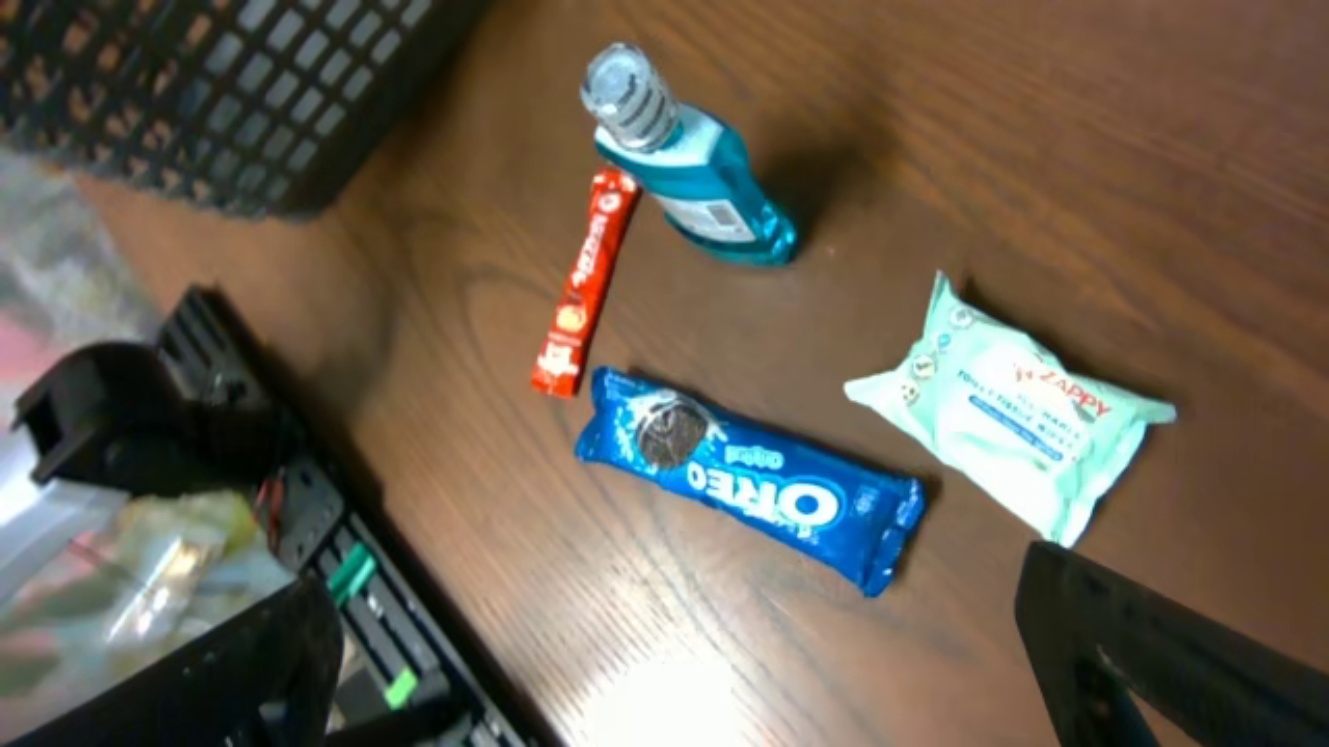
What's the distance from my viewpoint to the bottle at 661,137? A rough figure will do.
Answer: 28cm.
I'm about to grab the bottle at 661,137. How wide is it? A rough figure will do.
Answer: 5cm.
